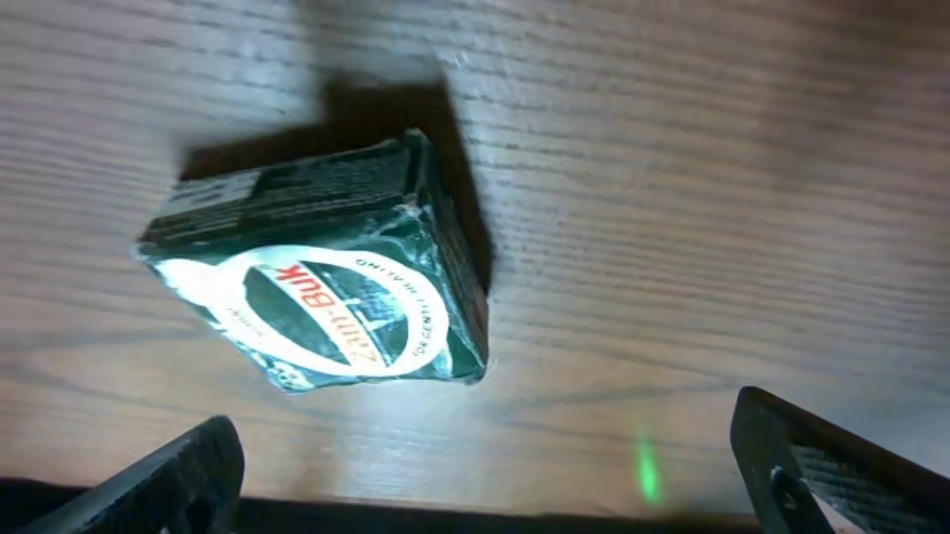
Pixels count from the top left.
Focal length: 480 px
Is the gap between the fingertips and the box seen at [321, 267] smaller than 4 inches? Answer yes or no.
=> Yes.
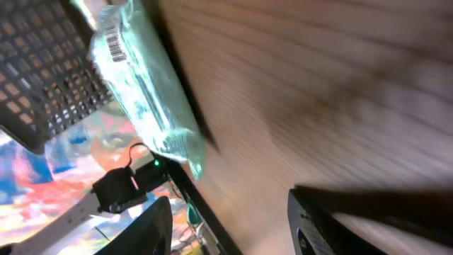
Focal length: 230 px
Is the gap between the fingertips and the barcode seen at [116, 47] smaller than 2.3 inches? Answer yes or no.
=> No.
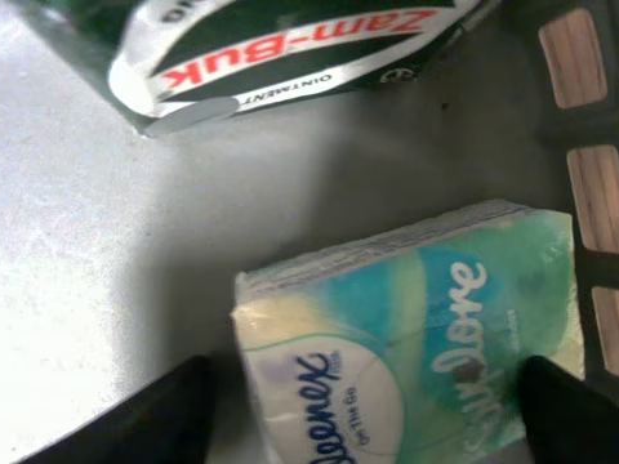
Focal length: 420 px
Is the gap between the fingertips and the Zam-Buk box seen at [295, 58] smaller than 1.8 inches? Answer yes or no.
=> No.
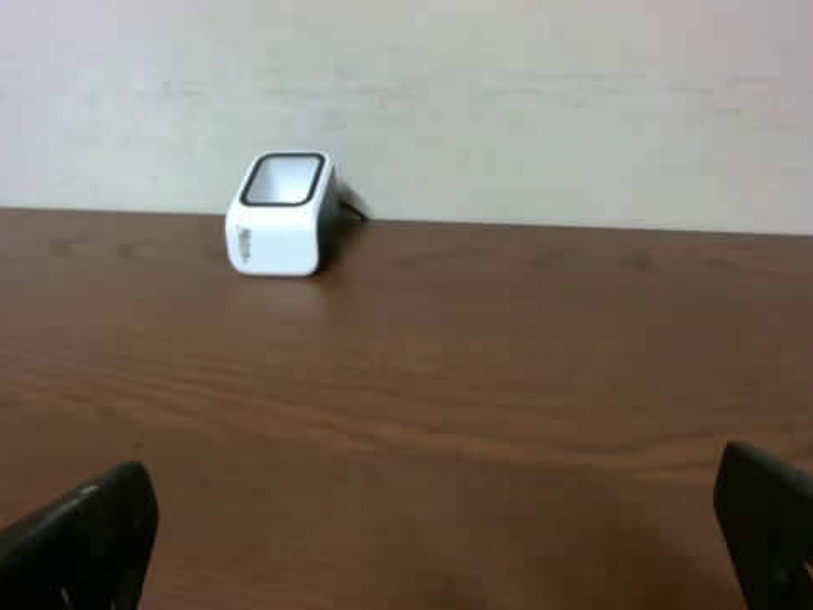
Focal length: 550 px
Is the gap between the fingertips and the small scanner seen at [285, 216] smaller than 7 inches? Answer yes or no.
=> No.
